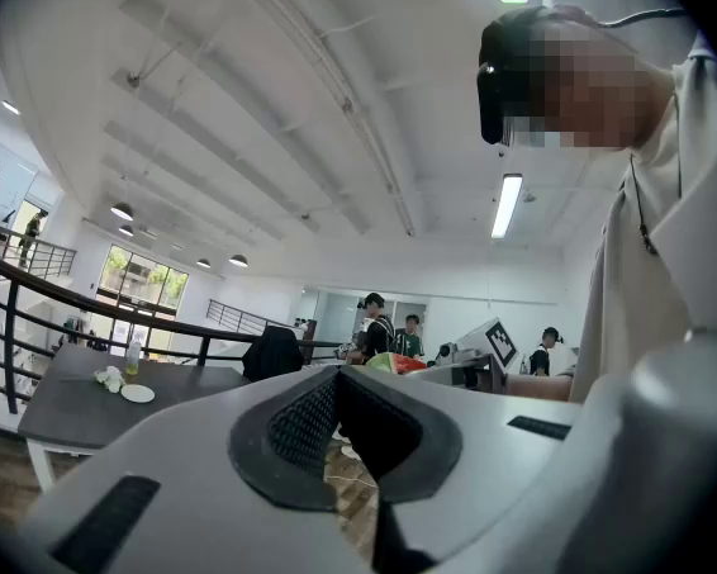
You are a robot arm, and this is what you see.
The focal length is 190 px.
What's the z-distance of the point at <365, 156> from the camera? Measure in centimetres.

240

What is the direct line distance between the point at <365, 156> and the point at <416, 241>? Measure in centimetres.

204

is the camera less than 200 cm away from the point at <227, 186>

no

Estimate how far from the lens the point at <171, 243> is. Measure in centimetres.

457

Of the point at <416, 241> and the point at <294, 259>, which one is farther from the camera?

point at <294, 259>

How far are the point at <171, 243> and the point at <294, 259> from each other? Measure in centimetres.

447

